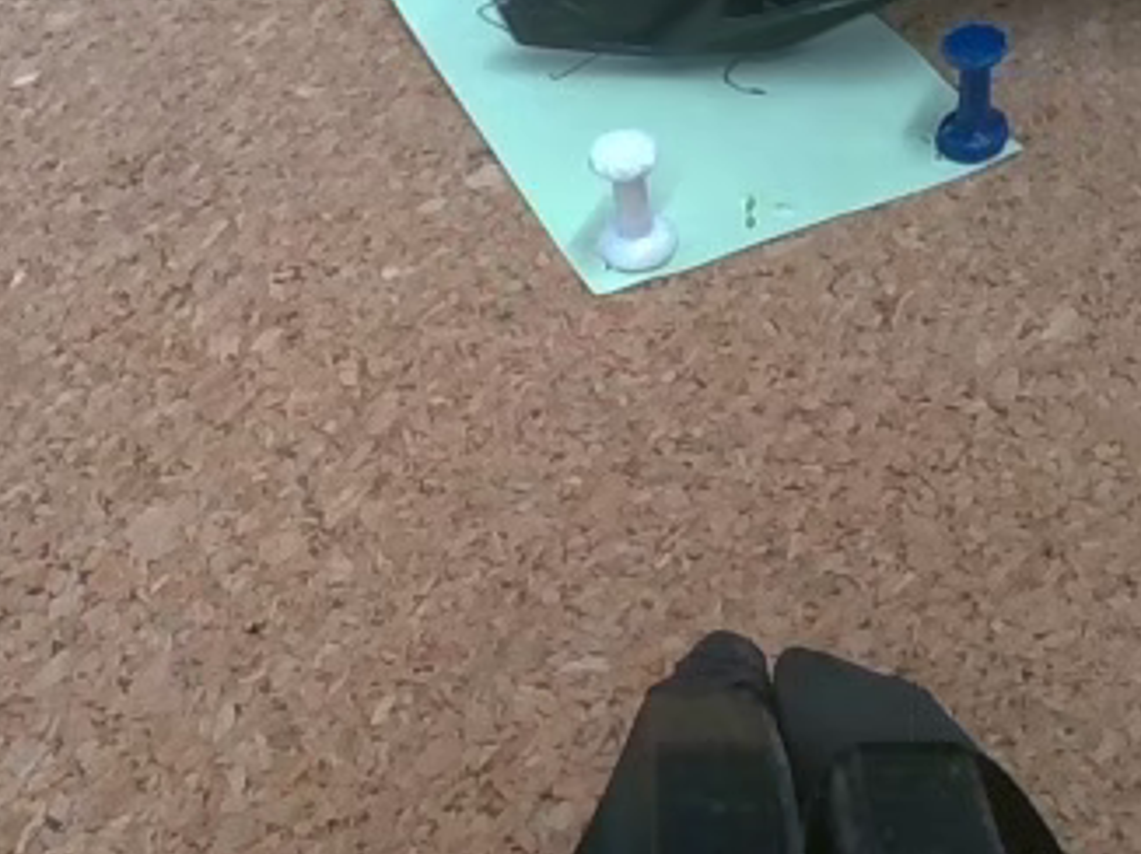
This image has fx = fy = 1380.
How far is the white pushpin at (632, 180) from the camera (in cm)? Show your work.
Real size ~ 1.4 cm
Endpoints: (628, 129), (641, 272)
Apparent size = sqrt((641 - 628)**2 + (272 - 129)**2) = 144 px
Distance from the camera = focal length * real size / apparent size = 1380 * 1.4 / 144 = 13.4 cm
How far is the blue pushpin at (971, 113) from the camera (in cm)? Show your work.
Real size ~ 1.4 cm
Endpoints: (971, 26), (971, 162)
Apparent size = 162 - 26 = 136 px
Distance from the camera = focal length * real size / apparent size = 1380 * 1.4 / 136 = 14.2 cm
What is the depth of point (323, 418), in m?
0.12
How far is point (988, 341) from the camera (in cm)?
13.1
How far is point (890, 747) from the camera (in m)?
0.08
